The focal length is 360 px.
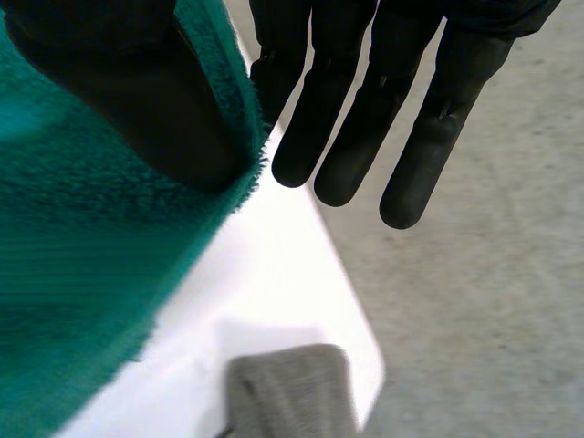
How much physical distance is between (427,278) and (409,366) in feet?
0.611

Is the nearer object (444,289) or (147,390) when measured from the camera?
(147,390)

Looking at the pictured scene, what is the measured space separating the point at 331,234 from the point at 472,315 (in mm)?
280

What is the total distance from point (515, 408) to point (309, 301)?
39.6 cm

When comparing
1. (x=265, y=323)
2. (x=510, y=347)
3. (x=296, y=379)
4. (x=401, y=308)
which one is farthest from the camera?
(x=401, y=308)

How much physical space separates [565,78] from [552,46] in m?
0.047

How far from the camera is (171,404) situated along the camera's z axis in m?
0.323

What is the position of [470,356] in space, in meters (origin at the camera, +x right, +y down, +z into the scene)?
(0.315, 0.243, 0.618)

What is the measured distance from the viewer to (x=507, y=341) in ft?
1.908

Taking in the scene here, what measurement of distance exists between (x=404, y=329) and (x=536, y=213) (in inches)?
11.81

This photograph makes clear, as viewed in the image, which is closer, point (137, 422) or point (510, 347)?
point (137, 422)

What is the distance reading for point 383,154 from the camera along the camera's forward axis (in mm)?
620

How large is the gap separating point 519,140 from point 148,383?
56.1 centimetres

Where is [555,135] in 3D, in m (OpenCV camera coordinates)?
(0.369, -0.112, 0.493)

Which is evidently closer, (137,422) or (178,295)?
(137,422)

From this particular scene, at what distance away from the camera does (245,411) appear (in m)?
0.346

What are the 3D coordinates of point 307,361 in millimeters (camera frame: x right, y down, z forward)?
(22, 176, 434)

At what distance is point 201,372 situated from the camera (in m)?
0.359

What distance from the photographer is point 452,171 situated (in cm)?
56.9

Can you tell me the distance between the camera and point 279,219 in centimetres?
58.7

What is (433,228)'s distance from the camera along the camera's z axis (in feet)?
1.982

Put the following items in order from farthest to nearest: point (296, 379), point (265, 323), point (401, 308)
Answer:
point (401, 308) → point (265, 323) → point (296, 379)

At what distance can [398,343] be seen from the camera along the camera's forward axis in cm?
68.4
